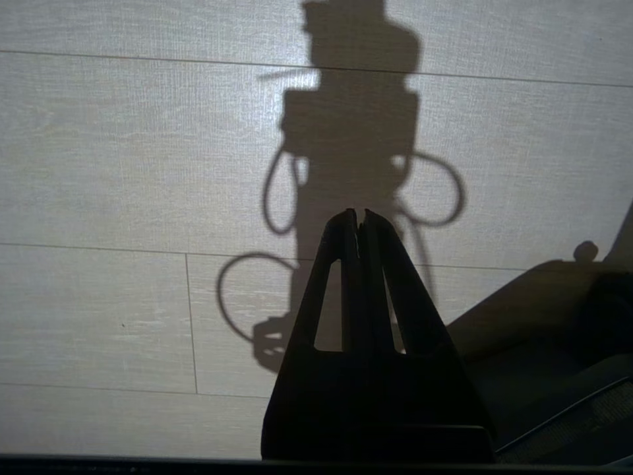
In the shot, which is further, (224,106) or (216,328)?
(216,328)

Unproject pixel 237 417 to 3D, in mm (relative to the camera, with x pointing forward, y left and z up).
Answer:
(566, 105, -239)

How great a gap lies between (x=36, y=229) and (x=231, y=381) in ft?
0.939

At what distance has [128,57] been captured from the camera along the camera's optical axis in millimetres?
401

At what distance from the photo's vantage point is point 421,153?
0.430 metres

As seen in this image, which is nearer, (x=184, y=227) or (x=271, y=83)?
(x=271, y=83)

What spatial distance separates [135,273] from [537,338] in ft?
1.567

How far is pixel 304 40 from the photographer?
0.393m

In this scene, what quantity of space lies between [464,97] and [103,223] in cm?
39.6

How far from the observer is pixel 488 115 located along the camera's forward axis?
415mm

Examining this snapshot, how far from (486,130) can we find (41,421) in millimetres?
672

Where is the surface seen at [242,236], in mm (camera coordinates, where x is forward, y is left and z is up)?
(468, 80, 1)

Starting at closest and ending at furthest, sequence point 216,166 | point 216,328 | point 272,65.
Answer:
1. point 272,65
2. point 216,166
3. point 216,328

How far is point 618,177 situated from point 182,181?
0.450 meters

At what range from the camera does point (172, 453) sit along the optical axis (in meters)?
0.592

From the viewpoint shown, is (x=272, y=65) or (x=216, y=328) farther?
(x=216, y=328)

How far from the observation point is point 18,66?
40.7 cm

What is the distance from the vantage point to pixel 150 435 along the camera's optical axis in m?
0.585

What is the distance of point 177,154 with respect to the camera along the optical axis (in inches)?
17.14

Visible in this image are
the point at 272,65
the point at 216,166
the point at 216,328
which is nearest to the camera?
the point at 272,65

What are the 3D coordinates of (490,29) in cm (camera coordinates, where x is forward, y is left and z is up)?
(38.6, -15.8, 18.9)

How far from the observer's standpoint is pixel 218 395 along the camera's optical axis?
21.77 inches

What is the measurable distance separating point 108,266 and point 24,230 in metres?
0.096
